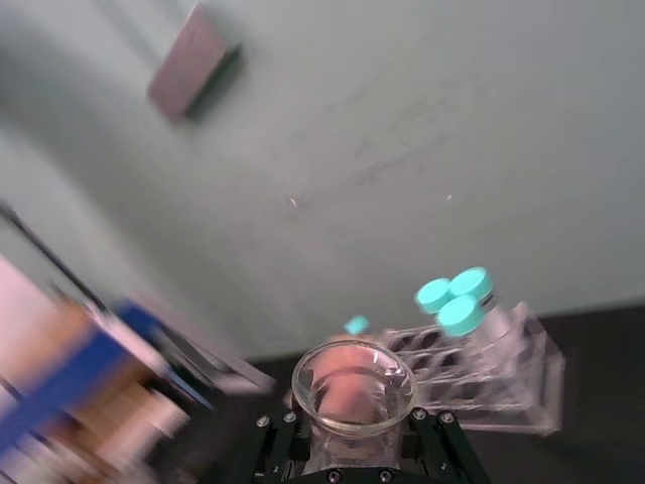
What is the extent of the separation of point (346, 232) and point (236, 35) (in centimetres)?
44.4

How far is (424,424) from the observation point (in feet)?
0.434

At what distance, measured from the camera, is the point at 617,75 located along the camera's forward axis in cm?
50.3

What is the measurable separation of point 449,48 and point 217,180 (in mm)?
617

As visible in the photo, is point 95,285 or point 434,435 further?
point 95,285

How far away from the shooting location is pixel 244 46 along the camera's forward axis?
2.364 ft

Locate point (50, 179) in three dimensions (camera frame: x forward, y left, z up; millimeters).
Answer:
(1384, 954, 222)

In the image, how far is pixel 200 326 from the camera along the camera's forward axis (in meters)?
1.552

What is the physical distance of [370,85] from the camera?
65.7 cm

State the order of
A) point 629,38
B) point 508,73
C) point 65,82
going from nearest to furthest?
point 629,38, point 508,73, point 65,82

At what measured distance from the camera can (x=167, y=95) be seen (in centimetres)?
82.2

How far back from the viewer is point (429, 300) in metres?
0.355

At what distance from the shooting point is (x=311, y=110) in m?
0.737

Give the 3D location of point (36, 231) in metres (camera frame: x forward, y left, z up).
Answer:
(1.744, 1.265, 0.051)

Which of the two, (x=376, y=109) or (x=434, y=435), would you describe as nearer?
(x=434, y=435)

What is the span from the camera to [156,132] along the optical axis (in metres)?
0.977

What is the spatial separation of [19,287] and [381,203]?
7.251 ft

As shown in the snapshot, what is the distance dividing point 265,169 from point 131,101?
383 millimetres

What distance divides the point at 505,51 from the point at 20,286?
249.7cm

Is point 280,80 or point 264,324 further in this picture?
point 264,324

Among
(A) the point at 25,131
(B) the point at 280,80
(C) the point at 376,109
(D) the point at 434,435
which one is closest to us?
(D) the point at 434,435

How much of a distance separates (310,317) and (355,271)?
0.909 feet

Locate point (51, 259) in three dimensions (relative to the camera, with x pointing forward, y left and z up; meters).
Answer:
(1.046, 0.718, -0.045)
